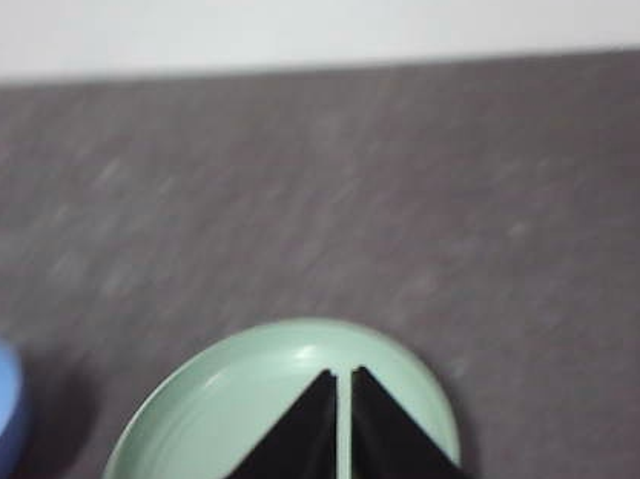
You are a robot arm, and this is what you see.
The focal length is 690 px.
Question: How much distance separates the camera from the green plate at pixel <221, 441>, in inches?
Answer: Depth: 16.9 inches.

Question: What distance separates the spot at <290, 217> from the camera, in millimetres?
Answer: Depth: 587 millimetres.

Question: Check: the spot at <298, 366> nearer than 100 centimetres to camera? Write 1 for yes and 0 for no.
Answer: 1

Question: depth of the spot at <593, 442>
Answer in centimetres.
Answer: About 38.2 centimetres from the camera.

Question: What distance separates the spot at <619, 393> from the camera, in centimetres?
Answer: The camera is 40.1 centimetres from the spot at <619, 393>.

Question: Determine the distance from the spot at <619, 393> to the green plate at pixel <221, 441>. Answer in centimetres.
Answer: Looks like 23.8 centimetres.

